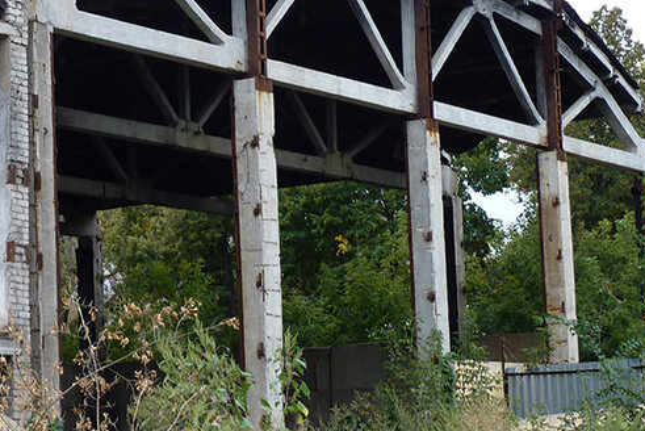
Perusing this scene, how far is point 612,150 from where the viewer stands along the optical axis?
2199cm

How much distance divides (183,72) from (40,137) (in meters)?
5.33

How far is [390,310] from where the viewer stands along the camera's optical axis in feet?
85.8

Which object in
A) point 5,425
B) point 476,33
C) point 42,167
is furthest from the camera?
point 476,33

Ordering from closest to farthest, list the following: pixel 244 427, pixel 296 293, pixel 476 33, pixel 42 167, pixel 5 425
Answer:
pixel 5 425
pixel 244 427
pixel 42 167
pixel 476 33
pixel 296 293

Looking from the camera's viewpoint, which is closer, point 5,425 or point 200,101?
point 5,425

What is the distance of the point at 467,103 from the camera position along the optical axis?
79.5ft

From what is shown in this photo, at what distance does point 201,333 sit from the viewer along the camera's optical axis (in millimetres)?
10524

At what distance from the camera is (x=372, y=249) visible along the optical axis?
29.2 meters

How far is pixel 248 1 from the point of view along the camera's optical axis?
53.5 ft

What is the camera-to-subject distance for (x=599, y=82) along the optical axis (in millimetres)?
22234

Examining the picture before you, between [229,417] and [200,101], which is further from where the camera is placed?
[200,101]

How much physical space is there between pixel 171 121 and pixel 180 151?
3007mm

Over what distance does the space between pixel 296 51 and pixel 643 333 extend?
25.2ft

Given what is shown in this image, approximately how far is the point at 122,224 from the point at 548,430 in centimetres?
2142

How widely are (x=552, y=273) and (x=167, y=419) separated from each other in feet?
37.0

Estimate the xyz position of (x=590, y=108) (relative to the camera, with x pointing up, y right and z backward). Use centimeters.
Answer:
(176, 438, -2285)

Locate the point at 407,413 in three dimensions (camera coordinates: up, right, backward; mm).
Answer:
(-2211, 949, -15347)

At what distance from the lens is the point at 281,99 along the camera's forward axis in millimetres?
21951

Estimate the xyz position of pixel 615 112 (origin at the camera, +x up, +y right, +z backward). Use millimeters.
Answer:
(1671, 4741, -22623)

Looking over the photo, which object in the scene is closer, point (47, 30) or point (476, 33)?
point (47, 30)

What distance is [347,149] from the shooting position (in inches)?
929

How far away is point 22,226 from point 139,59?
4852mm
